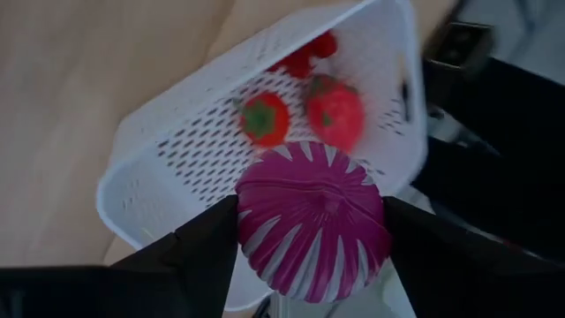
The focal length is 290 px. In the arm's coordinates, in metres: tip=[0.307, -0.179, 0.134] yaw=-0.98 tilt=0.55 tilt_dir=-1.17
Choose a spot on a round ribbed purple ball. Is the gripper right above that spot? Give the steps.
Round ribbed purple ball: pixel (311, 222)
Spot straight below the gripper: (310, 211)
Error right in the image ≈ -0.012 m
Error up in the image ≈ 0.009 m (as if seen from straight overhead; perspective puts the point's pixel below the landing spot)
Image right, in the arm's axes = (cos(yaw), sin(yaw)) = (cos(-0.98), sin(-0.98)) = (0.557, -0.830)
Image up, in the arm's axes = (-sin(yaw), cos(yaw)) = (0.830, 0.557)
Move = error right · image right + error up · image up = -0.012 · (0.557, -0.830) + 0.009 · (0.830, 0.557) = (0.001, 0.015) m
New position = tip + move = (0.307, -0.179) + (0.001, 0.015) = (0.308, -0.164) m
Distance to move = √(0.001² + 0.015²) = 0.015 m
Lined up (within 0.02 m)? 0.015 < 0.02, so yes
